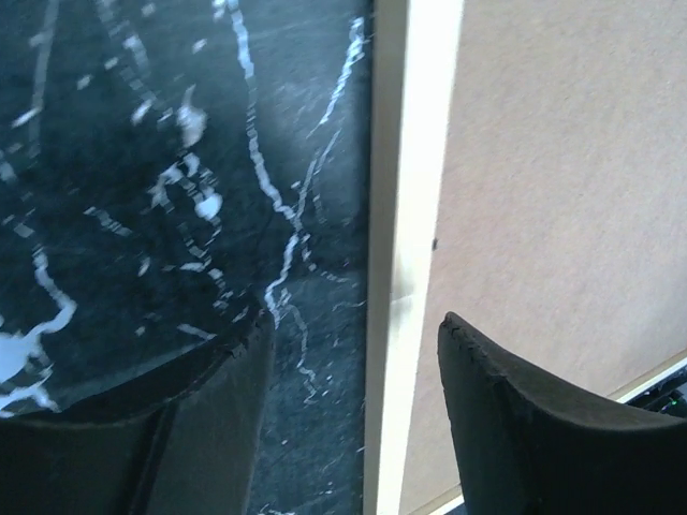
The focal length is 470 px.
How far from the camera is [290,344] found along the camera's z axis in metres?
0.168

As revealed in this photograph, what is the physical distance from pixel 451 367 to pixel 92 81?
114mm

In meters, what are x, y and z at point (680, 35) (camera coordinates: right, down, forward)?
(0.127, -0.084, 0.168)

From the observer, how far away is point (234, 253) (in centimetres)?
13.5

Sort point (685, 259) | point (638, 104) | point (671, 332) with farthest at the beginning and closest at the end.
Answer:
1. point (671, 332)
2. point (685, 259)
3. point (638, 104)

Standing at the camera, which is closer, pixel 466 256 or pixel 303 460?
pixel 466 256

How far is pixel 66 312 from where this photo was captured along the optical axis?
0.399ft

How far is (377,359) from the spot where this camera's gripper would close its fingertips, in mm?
45

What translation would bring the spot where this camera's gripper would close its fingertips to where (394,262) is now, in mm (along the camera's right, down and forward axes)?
(13, -18, 3)

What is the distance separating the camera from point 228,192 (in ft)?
0.407

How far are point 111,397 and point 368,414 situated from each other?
0.504 ft

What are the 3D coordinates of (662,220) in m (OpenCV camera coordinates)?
(0.177, -0.021, 0.248)

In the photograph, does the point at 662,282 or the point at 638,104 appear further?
the point at 662,282

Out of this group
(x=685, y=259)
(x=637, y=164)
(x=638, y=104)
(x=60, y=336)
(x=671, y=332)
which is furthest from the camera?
(x=671, y=332)

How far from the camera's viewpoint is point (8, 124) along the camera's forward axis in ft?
0.309

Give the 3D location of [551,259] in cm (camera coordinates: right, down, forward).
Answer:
(9.8, 0.1, 21.3)

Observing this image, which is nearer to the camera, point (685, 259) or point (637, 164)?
point (637, 164)

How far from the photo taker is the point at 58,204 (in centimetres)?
10.6

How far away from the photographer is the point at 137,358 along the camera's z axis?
0.140 metres

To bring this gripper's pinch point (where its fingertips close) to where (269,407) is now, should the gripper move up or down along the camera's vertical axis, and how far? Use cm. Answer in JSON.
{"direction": "down", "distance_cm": 3.9}

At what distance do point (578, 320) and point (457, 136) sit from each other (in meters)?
0.174

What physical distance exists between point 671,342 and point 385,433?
0.318m

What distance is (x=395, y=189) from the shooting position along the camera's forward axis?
0.451 ft

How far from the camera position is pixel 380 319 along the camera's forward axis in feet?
0.567

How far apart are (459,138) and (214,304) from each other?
92mm

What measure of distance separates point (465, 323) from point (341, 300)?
0.052 meters

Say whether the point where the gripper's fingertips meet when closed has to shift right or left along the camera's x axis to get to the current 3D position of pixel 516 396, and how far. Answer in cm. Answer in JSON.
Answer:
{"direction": "right", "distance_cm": 2.7}
